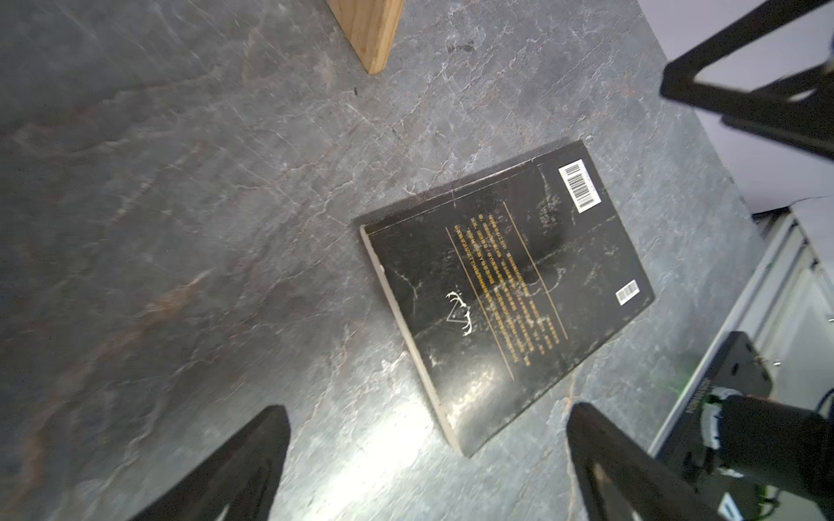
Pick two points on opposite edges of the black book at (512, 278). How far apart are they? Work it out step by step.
Real size ≈ 14.6 cm
Opposite edges: (472, 182), (556, 381)
Apparent size = √((556 - 472)² + (381 - 182)²) = 216 px
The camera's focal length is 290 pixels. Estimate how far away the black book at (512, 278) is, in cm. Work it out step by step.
Distance = focal length · real size / apparent size = 290 · 14.6 / 216 = 19.6 cm
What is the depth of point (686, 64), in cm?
13.8
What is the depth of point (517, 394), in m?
0.195
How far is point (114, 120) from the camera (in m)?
0.157
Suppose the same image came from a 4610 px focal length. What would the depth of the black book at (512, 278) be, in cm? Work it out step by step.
Distance = focal length · real size / apparent size = 4610 · 14.6 / 216 = 311.6 cm
